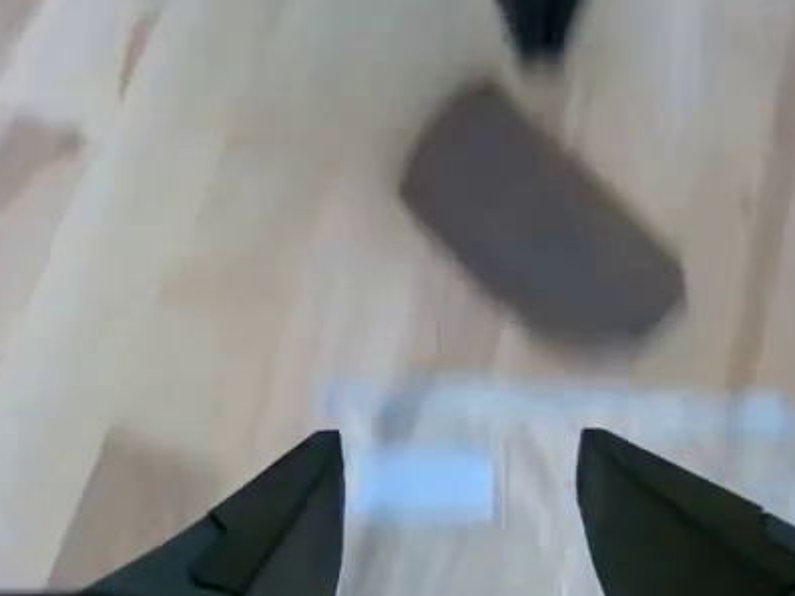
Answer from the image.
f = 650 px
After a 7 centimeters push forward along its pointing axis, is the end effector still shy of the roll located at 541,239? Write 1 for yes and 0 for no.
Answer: 1
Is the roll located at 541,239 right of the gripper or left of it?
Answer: right
